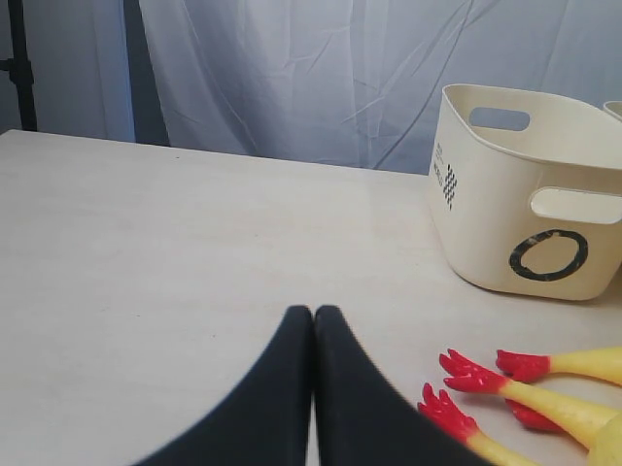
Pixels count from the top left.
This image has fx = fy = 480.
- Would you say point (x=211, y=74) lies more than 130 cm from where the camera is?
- No
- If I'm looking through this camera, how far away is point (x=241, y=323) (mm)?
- 393 mm
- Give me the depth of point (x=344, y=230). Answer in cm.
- 54.0 cm
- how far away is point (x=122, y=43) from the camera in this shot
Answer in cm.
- 93.6 cm
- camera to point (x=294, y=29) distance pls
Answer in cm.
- 76.6 cm
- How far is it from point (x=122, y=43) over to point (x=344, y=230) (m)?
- 0.662 m
